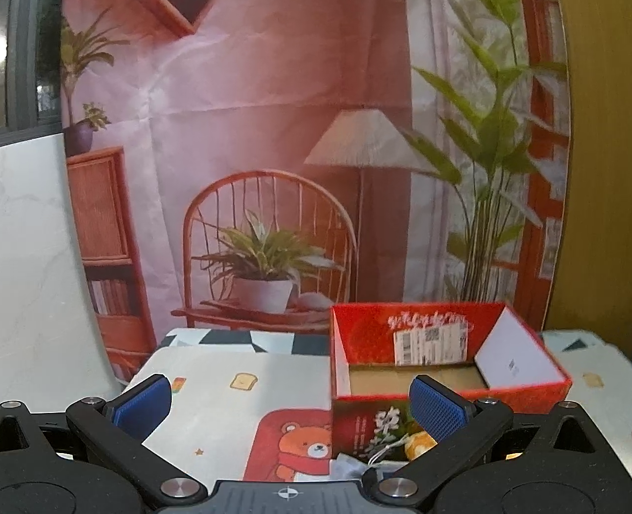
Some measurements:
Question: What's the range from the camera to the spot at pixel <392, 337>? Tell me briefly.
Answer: Around 574 mm.

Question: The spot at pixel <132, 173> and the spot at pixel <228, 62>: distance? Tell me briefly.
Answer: 334 mm or so.

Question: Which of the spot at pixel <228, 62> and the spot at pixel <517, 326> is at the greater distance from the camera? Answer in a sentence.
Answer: The farther one is the spot at pixel <228, 62>.

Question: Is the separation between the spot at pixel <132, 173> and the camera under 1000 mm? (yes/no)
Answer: yes

